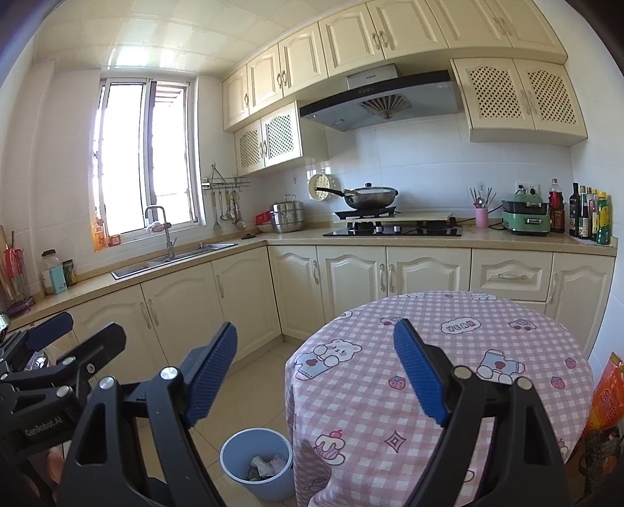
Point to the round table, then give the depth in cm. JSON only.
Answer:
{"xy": [468, 351], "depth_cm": 34.0}

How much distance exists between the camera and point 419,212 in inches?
56.73

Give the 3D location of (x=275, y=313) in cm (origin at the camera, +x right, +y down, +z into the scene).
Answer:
(-27.6, 37.4, 167.1)

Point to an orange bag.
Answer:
(605, 394)

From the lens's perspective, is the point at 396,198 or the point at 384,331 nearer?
the point at 384,331

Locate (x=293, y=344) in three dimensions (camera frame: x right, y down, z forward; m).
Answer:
(-0.157, 0.611, 1.696)

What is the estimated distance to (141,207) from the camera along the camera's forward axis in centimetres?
143.1

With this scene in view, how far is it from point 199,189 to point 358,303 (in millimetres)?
1489

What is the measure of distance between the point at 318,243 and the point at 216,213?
1038mm

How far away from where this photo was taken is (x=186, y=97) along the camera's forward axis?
5.055ft

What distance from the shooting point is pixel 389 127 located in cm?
143.4

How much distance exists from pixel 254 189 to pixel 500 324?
2146mm

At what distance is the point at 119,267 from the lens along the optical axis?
48.49 inches

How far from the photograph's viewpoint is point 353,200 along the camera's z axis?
1.346 m

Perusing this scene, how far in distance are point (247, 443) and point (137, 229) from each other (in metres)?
1.558

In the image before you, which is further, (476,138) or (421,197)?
(421,197)

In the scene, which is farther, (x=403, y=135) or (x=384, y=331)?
(x=403, y=135)

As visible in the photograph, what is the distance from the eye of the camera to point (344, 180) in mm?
1753

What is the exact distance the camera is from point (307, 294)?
147.4 centimetres
